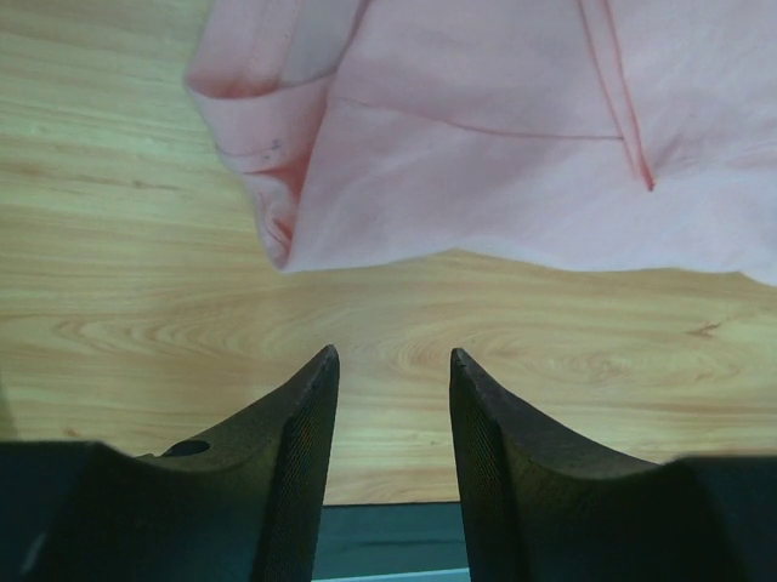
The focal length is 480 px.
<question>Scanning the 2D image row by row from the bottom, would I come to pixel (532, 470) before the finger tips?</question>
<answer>Yes.</answer>
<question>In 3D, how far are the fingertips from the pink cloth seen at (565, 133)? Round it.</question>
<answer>About 13cm.</answer>
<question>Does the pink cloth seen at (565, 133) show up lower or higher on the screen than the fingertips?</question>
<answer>Higher.</answer>
